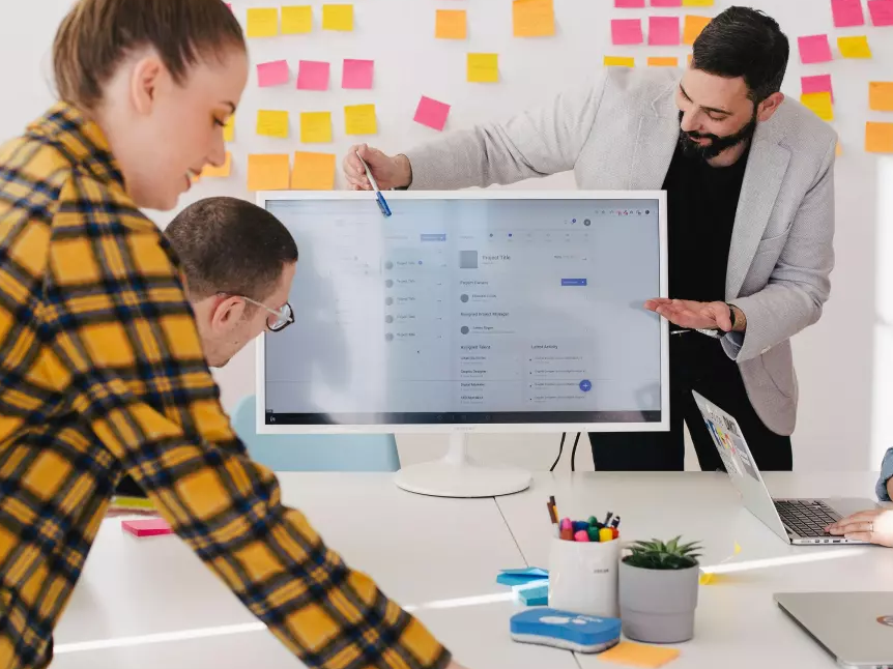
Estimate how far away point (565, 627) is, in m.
1.279
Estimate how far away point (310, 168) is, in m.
3.271
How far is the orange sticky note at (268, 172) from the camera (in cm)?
327.7
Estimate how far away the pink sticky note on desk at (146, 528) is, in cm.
177.0
